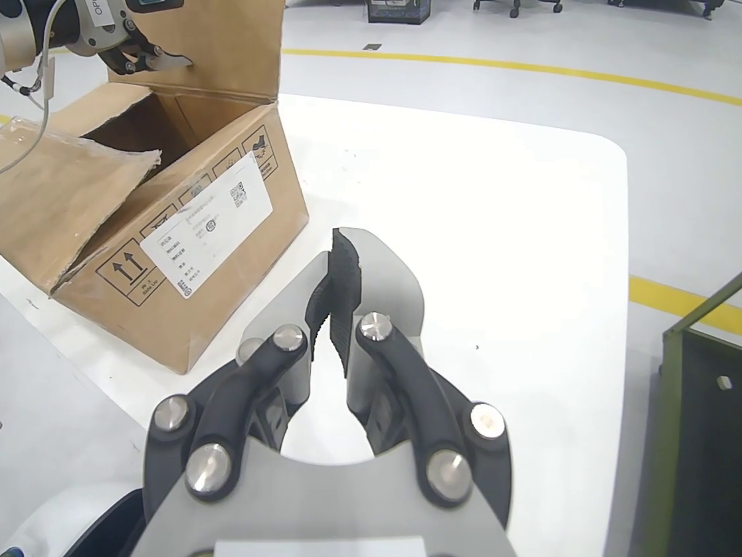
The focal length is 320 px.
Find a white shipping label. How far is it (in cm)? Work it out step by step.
Position in the image: (196, 240)
Edges: (162, 272), (264, 184)
Size in the image = sqrt((264 - 162)**2 + (272 - 184)**2) = 135 px
Real size ~ 12.4 cm
Depth = focal length * real size / size in the image = 320 * 12.4 / 135 = 29.4 cm
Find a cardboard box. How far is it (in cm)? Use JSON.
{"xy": [74, 215], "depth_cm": 22.2}
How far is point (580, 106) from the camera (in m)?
1.518
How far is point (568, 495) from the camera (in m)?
0.214
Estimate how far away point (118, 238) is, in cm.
21.8
